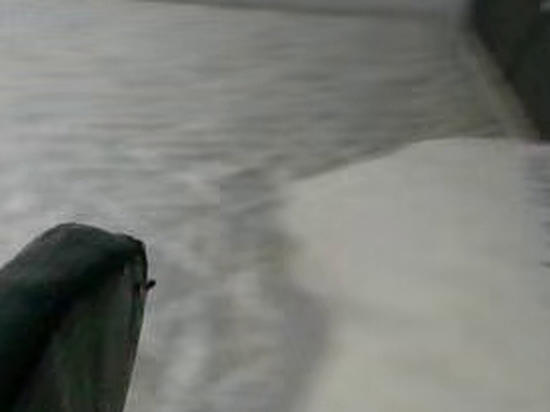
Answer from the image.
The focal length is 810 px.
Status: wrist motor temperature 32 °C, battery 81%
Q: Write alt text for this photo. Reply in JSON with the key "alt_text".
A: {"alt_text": "Blurry view of a wrinkled grey surface with a pale, smooth area at the right and a dark shape at the lower left"}
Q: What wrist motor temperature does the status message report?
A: 32 °C
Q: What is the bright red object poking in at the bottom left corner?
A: It's dark, nearly black, not red.
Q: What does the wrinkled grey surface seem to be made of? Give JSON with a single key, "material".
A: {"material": "fabric"}
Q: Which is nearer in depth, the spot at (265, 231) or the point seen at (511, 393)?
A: The point seen at (511, 393).
